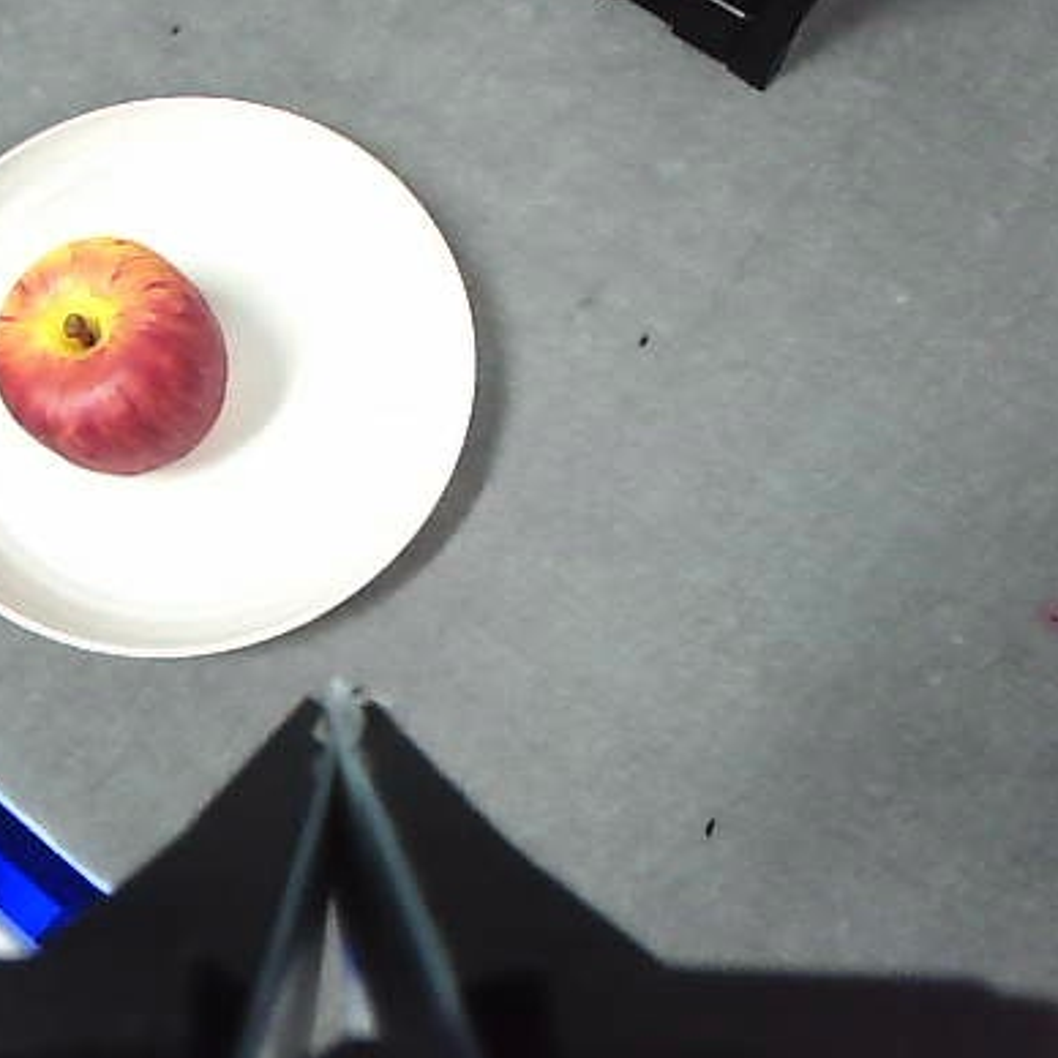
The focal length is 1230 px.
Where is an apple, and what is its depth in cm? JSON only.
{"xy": [107, 353], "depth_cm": 36.8}
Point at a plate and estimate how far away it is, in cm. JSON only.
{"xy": [320, 265], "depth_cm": 44.0}
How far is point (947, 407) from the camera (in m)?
0.423
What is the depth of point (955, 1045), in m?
0.055
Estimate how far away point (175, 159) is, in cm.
44.8
